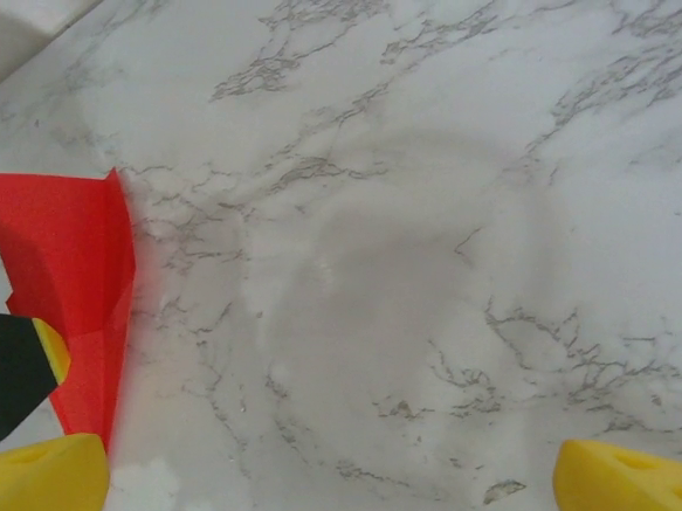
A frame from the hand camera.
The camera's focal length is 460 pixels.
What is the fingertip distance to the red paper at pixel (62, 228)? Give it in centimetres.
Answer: about 24.5 cm
